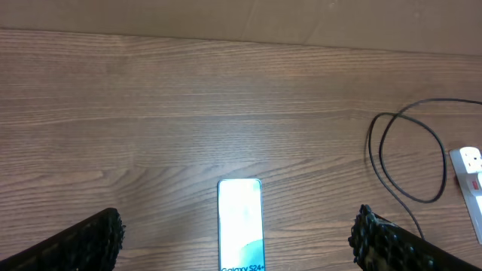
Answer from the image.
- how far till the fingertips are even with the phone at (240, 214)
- 9.6 inches
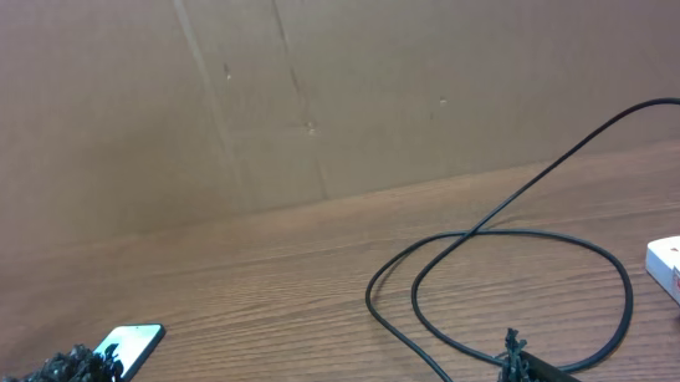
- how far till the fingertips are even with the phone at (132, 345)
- 10.5 inches
